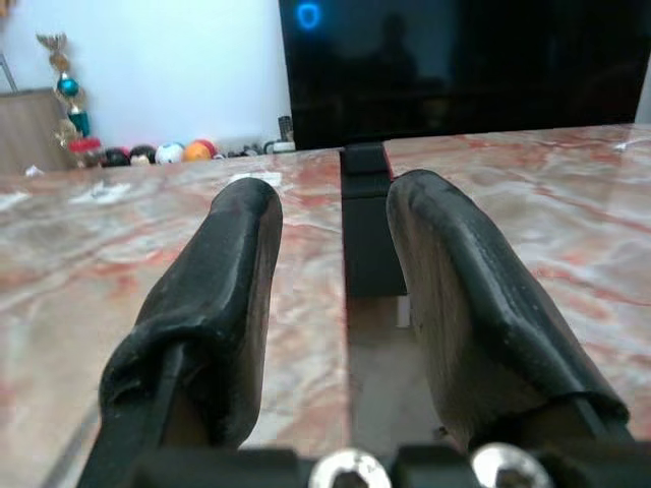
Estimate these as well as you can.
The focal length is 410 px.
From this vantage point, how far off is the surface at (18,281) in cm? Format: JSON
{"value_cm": 48.0}
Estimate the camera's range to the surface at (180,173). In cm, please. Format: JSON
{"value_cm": 87.2}
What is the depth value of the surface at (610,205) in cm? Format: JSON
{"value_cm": 50.3}
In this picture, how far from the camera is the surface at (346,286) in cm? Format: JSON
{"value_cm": 41.7}
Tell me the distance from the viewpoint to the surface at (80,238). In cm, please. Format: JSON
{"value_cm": 58.6}
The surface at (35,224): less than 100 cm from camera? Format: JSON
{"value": true}
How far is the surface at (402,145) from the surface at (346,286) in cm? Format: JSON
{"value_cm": 53.4}
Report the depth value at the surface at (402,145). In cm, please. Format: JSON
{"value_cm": 86.8}
